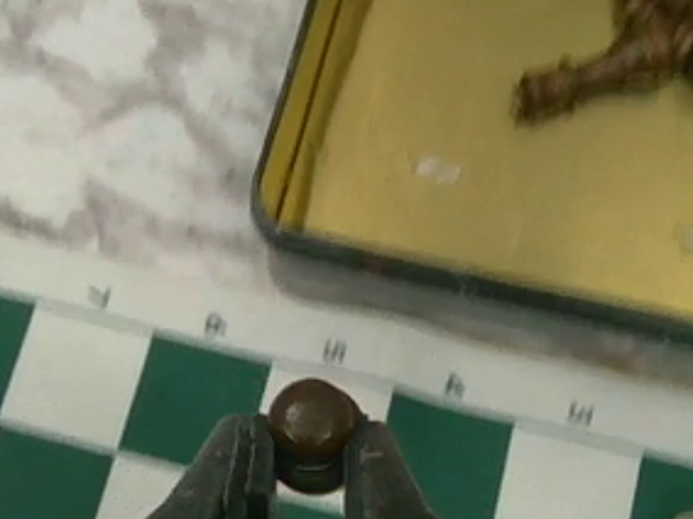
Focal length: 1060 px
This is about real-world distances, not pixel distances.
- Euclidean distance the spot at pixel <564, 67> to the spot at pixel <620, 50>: 0.018 m.
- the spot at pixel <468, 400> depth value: 0.308 m.
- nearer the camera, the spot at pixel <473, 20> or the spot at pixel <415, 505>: The spot at pixel <415, 505>.
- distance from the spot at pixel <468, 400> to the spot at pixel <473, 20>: 0.124 m.
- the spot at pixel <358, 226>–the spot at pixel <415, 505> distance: 0.220 m.
